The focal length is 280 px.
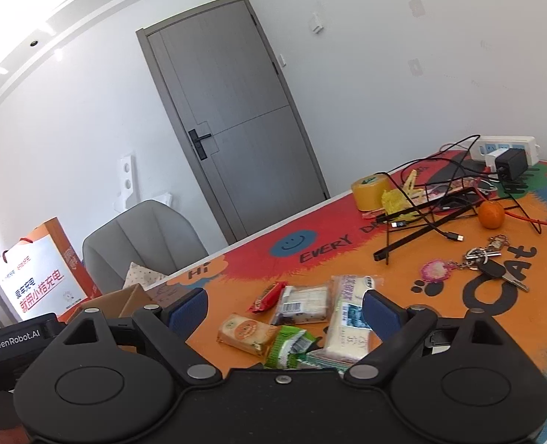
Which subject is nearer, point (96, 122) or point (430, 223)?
point (430, 223)

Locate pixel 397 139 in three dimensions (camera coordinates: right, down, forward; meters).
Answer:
(0.478, -0.321, 0.963)

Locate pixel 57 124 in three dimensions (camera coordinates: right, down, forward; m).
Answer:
(-1.673, -0.759, 1.550)

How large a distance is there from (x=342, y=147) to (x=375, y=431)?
157.8cm

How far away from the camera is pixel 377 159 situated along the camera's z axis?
119.3 centimetres

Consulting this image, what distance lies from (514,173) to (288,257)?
44.1 centimetres

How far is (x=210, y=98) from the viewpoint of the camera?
70.43 inches

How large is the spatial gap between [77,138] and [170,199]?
920 mm

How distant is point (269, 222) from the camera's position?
6.964 feet

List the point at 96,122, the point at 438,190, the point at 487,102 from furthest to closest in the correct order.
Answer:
1. the point at 96,122
2. the point at 487,102
3. the point at 438,190

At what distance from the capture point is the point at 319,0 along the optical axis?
89.6 cm

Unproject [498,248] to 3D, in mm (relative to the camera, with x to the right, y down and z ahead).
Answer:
(279, 32, 258)

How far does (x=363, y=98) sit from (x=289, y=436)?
3.987 feet

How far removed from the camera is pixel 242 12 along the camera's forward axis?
163.3cm

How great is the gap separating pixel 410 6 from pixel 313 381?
877 mm

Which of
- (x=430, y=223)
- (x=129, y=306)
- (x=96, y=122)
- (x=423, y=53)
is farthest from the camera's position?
(x=96, y=122)

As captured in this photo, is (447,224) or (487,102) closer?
(447,224)

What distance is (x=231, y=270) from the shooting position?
52.4cm

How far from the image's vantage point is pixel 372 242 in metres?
0.411

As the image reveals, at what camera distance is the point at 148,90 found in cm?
167.2

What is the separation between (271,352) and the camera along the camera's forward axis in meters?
0.260

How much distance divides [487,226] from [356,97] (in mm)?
969

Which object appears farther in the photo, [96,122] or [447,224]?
[96,122]
